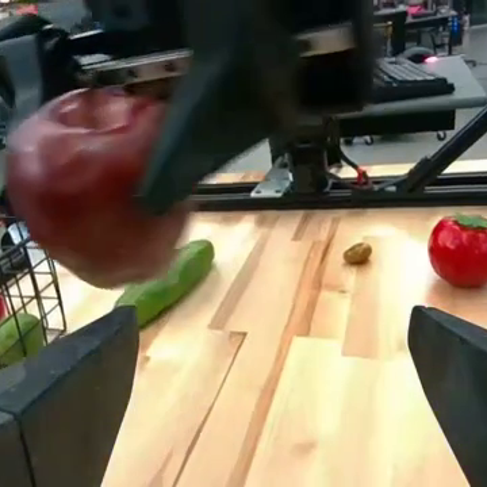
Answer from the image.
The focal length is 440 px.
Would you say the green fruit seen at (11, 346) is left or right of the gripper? The answer is left.
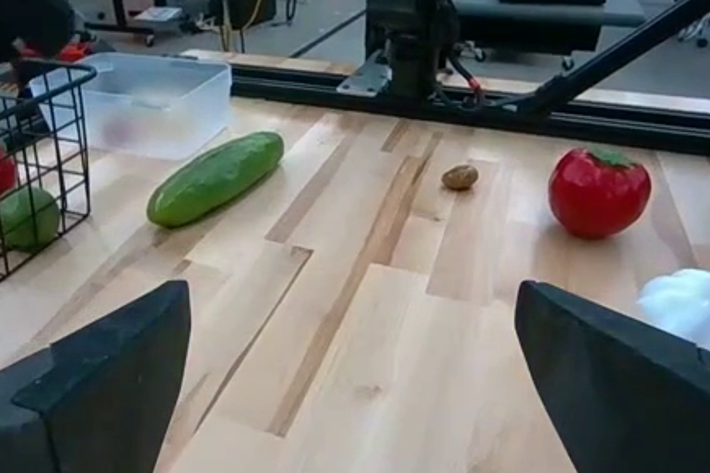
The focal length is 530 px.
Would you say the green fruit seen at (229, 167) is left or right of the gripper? The answer is left.
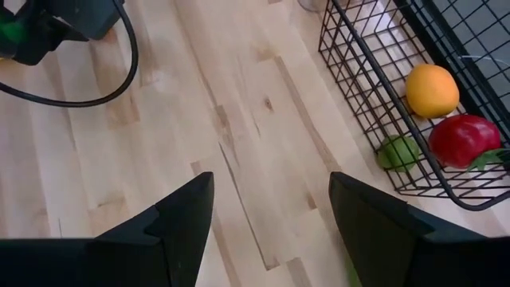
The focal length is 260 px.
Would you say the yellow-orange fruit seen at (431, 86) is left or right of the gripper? The answer is right.
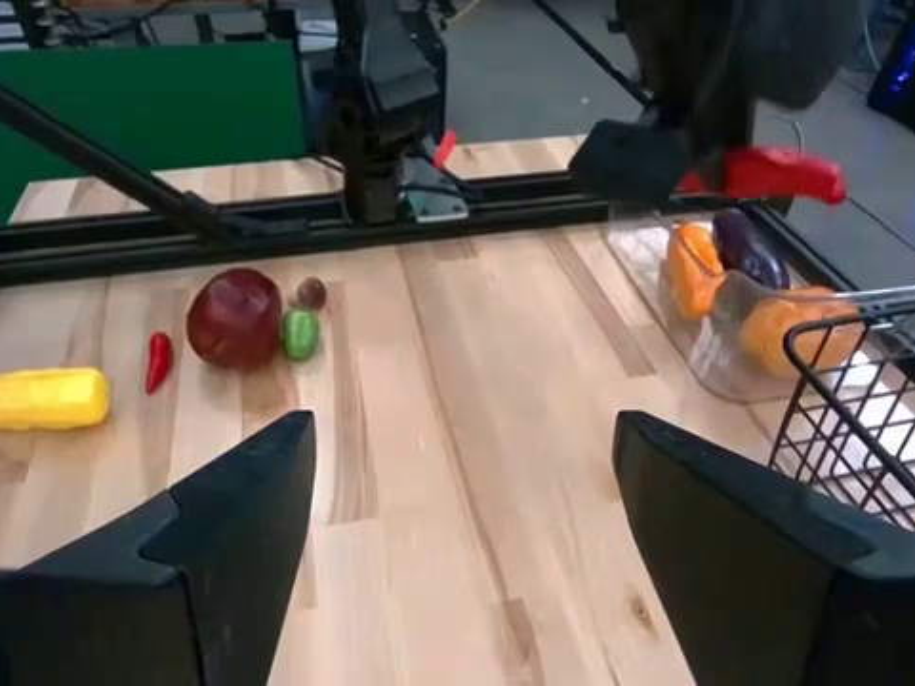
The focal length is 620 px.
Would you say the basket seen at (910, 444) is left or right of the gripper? The answer is right.
